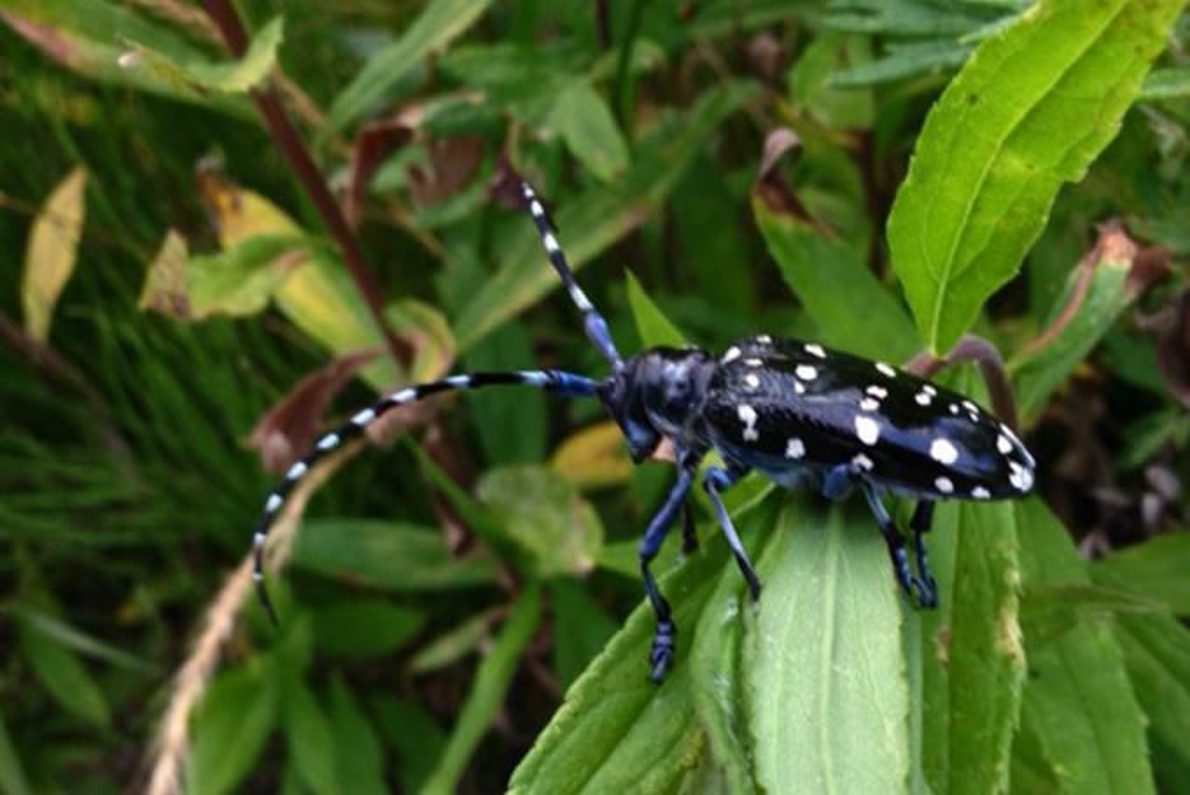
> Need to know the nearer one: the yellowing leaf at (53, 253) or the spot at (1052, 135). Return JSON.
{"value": "spot at (1052, 135)"}
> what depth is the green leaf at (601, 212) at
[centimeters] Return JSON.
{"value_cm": 29.7}
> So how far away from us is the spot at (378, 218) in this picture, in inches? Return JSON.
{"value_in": 13.3}
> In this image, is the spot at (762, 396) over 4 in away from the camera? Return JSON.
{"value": true}
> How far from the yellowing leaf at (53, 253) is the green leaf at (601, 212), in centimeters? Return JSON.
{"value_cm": 8.7}
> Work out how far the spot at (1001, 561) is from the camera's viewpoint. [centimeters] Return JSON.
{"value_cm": 21.6}
